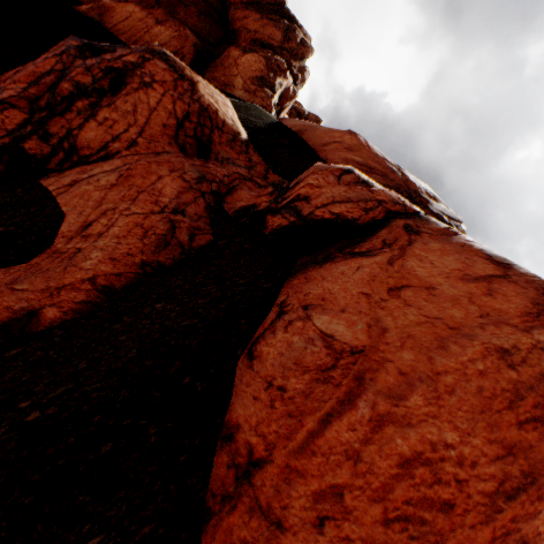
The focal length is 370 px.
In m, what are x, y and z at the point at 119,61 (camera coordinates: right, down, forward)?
(-2.91, -4.02, 7.40)

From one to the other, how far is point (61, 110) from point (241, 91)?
1315 cm

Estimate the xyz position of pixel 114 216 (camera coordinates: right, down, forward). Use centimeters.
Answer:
(-229, -81, 557)

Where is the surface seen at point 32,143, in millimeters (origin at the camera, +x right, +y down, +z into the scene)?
(-4043, -2171, 6565)

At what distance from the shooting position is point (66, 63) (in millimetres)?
7419

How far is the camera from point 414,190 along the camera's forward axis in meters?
9.74

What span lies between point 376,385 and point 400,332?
0.66 m

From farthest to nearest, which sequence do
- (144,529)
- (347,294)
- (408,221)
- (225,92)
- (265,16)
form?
(265,16) > (225,92) > (408,221) > (347,294) > (144,529)

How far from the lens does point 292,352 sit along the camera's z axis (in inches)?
158

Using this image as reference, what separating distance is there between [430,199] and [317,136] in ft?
11.7

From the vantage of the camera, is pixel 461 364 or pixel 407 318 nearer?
pixel 461 364

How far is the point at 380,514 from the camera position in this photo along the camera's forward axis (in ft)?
9.41

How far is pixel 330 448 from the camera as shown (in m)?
3.18

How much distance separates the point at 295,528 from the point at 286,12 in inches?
1005

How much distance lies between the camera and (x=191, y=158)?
6803 millimetres

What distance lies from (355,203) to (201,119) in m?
3.66

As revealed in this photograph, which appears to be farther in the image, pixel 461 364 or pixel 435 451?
pixel 461 364

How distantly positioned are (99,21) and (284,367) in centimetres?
2326

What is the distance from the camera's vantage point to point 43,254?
5147 millimetres

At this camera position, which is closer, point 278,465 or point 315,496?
point 315,496

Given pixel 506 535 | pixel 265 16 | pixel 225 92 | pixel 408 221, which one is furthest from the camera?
pixel 265 16

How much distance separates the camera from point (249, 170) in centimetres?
723

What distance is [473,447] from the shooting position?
2974 mm
